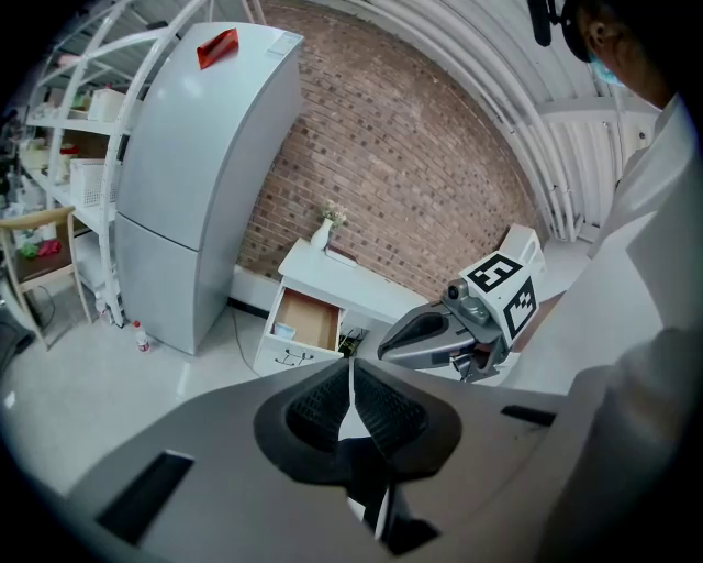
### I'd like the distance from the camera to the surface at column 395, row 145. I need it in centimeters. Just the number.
109.1

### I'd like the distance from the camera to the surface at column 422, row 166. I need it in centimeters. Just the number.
118.4

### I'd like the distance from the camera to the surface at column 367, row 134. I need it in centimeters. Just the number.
103.0

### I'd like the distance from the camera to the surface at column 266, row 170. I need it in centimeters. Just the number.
92.2

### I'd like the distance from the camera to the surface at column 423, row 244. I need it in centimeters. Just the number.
148.6

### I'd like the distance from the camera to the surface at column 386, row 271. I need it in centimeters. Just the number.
154.1

